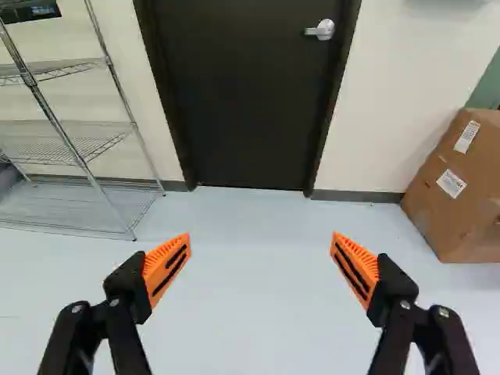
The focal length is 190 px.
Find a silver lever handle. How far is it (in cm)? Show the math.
Location: (320, 30)
Edges: (305, 29), (334, 29)
Size in the image = 334 − 305 = 29 px
True size ≈ 13.7 cm
Depth = focal length × true size / size in the image = 190 × 13.7 / 29 = 89.8 cm
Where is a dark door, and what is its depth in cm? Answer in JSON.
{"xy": [243, 94], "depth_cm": 106.8}
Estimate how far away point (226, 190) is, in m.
1.441
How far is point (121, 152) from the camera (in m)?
1.280
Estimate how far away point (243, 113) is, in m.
1.139
